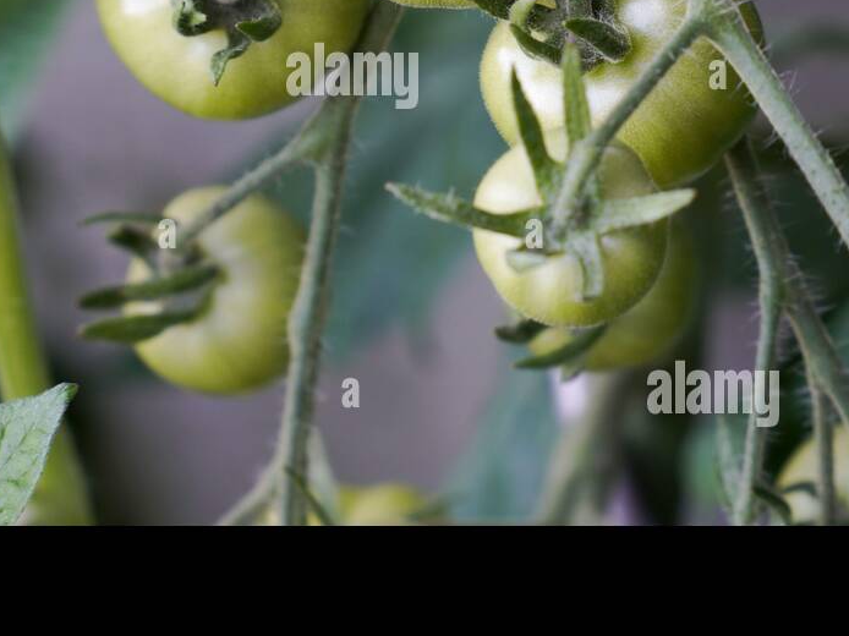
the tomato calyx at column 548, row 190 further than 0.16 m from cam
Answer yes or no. yes
